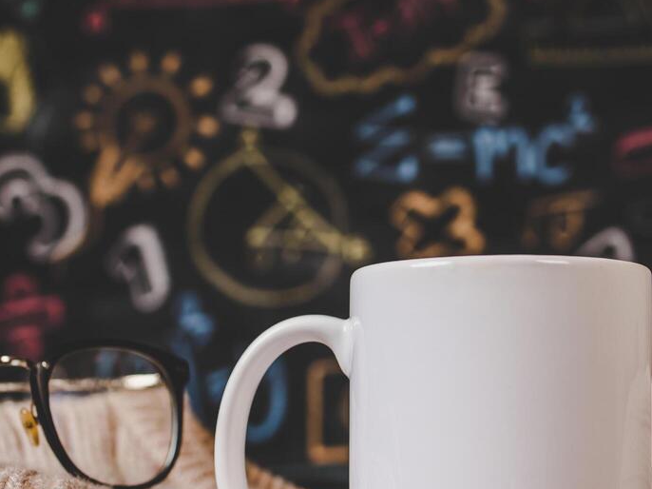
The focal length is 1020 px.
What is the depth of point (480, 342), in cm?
25.9
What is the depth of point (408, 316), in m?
0.267
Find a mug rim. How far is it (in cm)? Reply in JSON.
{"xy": [502, 263], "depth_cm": 25.8}
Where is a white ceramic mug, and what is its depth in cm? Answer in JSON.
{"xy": [481, 450], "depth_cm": 25.8}
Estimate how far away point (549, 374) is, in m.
0.259
